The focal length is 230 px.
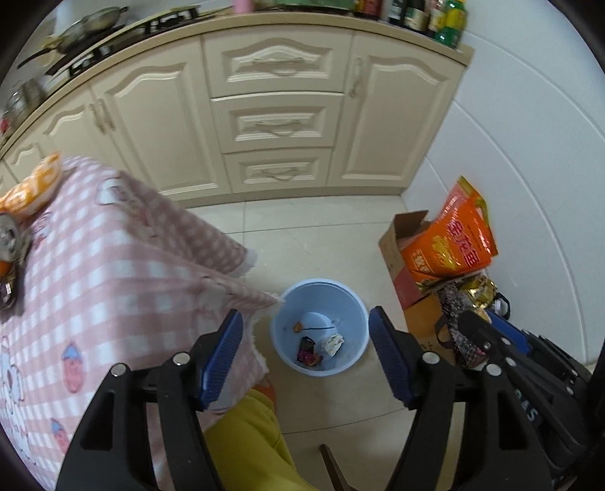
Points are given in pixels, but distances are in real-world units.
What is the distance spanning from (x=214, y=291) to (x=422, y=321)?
0.718 meters

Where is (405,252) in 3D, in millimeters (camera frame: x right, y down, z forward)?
(375, -3, 805)

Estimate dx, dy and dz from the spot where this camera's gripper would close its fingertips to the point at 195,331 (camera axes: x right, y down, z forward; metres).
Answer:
(-0.077, 0.021, 0.014)

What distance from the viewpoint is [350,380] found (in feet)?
2.326

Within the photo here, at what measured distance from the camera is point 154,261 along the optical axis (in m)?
0.134

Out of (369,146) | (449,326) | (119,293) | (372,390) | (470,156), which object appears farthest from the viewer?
(369,146)

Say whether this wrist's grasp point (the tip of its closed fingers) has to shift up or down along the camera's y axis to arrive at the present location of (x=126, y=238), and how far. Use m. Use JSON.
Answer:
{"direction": "up", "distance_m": 0.045}

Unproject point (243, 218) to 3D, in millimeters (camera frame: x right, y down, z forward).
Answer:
(-263, -151, 981)

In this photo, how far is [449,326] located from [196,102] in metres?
0.990

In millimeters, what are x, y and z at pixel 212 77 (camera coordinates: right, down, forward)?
(-258, -496, 479)

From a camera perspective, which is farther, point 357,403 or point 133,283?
point 357,403

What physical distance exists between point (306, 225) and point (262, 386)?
652 mm

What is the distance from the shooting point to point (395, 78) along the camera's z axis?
532mm

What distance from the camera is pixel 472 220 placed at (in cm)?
60.0

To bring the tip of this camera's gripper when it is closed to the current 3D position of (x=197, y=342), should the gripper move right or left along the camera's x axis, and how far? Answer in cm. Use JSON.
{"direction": "left", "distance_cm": 4.6}

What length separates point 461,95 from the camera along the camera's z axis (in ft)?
1.721

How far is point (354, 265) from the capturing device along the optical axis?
91.6cm

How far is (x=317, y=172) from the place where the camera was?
902 mm

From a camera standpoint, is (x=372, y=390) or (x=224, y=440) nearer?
(x=224, y=440)

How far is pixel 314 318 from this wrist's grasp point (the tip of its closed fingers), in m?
0.689

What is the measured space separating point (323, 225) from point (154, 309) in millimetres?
902

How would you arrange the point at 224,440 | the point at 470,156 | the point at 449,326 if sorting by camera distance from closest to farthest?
1. the point at 224,440
2. the point at 449,326
3. the point at 470,156

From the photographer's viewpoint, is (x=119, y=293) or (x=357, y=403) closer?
(x=119, y=293)

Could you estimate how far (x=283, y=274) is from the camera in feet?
2.885

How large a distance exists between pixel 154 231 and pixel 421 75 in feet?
2.686

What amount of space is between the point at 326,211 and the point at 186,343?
0.940m

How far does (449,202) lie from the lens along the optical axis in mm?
664
